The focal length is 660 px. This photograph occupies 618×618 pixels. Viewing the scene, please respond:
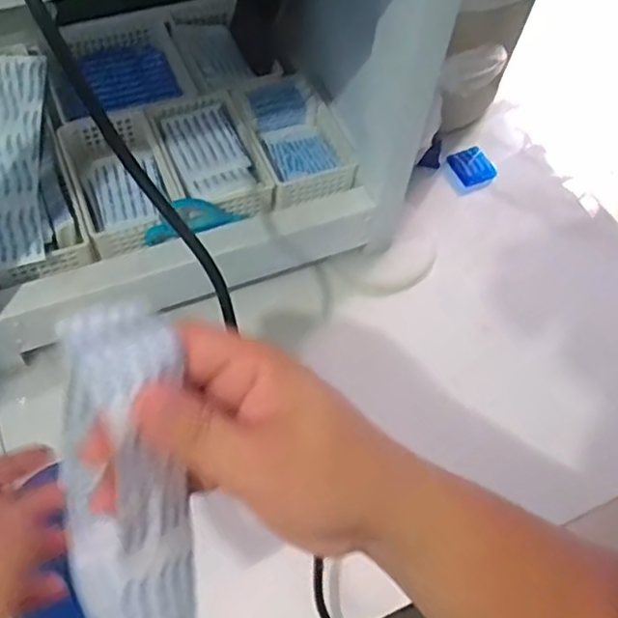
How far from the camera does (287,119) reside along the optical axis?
1.944ft

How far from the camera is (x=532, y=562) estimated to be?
0.30 meters

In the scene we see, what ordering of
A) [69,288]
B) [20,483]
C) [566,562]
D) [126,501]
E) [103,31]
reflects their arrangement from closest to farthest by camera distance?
[126,501] → [566,562] → [20,483] → [69,288] → [103,31]

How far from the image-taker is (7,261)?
0.47m

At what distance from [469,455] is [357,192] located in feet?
0.80

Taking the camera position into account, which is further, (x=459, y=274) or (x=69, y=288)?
(x=459, y=274)

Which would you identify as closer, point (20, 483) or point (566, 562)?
point (566, 562)

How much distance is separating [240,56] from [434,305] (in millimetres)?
303

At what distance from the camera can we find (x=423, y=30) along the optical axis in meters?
0.41

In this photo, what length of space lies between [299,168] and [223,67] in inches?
5.10

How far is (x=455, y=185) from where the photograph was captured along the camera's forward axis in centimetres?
65.9

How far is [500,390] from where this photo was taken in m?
0.56

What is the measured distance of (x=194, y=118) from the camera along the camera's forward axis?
567mm

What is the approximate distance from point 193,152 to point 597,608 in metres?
0.43

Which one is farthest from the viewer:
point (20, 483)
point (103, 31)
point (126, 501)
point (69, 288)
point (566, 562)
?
point (103, 31)

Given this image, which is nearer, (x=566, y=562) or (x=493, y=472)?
(x=566, y=562)

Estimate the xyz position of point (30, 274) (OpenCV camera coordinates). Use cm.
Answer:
(-20.8, -2.6, 48.9)

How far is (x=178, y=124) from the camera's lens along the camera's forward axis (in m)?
0.56

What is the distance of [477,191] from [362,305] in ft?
0.60

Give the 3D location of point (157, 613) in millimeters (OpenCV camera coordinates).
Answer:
(-69, 139, 299)

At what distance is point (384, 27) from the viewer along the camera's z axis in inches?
17.30

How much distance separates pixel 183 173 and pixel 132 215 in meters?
0.05

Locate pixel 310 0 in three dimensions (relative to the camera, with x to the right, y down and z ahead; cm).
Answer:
(0.1, -25.8, 54.8)
